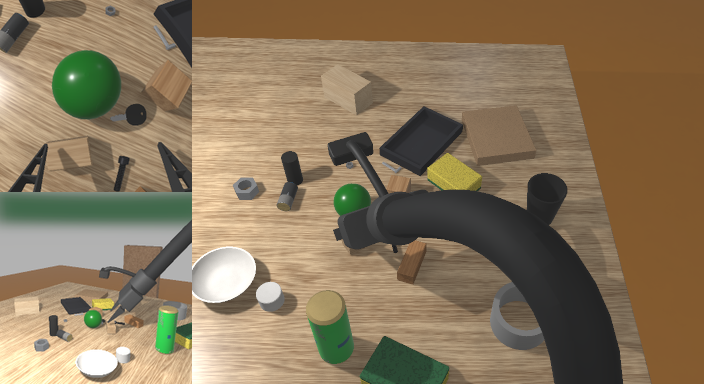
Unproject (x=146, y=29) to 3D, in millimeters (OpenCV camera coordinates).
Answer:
(71, -93, 215)

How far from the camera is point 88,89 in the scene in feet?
0.425

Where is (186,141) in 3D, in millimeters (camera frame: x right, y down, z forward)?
(118, 57, 192)

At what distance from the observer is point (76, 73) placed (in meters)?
0.130

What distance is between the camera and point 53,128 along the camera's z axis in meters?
0.186

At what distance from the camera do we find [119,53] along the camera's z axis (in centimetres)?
20.6

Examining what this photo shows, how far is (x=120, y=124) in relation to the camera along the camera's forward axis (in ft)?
0.626

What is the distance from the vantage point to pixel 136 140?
189 millimetres

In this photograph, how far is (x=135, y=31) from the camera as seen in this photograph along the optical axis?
0.214m

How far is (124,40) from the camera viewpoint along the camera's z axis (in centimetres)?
21.0

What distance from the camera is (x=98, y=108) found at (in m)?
0.139
